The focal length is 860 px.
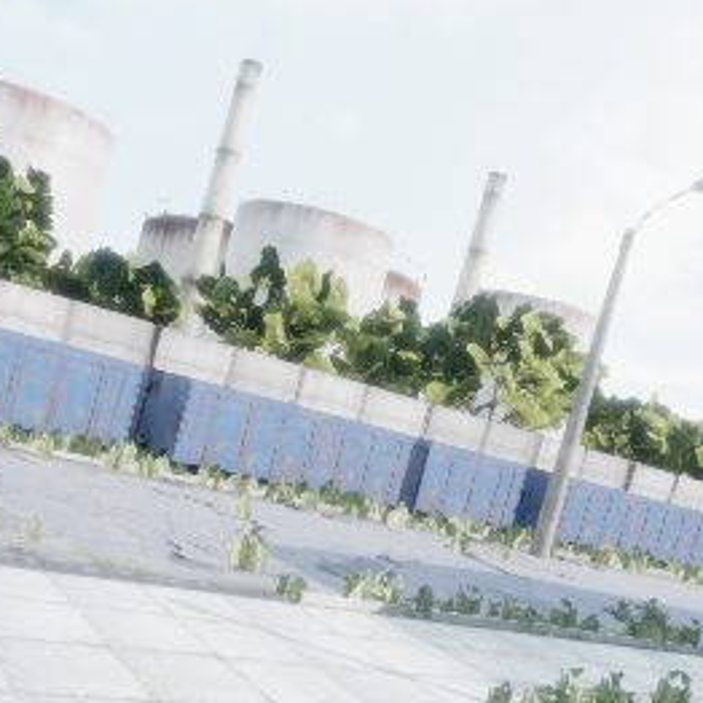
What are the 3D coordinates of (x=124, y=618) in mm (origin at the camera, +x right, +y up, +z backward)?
(-2029, -2382, -7234)

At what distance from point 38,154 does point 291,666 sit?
170ft

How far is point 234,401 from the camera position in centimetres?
2128

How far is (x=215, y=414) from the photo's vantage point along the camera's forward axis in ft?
68.8

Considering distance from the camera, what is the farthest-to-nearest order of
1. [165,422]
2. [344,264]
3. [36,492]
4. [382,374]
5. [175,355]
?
[344,264] > [382,374] > [175,355] > [165,422] > [36,492]

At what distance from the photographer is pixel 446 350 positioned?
136 ft

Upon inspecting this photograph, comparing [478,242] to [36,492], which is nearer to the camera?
[36,492]

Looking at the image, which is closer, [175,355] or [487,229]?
[175,355]

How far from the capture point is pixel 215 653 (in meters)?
7.02

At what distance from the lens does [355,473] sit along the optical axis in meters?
23.6

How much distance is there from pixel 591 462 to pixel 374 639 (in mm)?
32186

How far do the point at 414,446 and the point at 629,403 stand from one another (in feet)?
81.3

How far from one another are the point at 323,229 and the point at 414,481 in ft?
143

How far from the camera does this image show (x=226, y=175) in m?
62.6

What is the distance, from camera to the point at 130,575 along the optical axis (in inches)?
348

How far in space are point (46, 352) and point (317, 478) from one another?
8.11m

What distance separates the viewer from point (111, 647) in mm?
6357

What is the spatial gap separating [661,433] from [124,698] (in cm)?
4178

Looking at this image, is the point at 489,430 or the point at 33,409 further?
the point at 489,430

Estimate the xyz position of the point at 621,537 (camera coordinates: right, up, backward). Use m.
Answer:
(8.81, -6.39, -30.08)

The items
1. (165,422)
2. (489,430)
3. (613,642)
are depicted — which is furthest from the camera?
(489,430)

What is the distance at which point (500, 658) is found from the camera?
9.97 m

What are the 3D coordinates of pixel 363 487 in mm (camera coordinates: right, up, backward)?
(217, -3796, -23754)
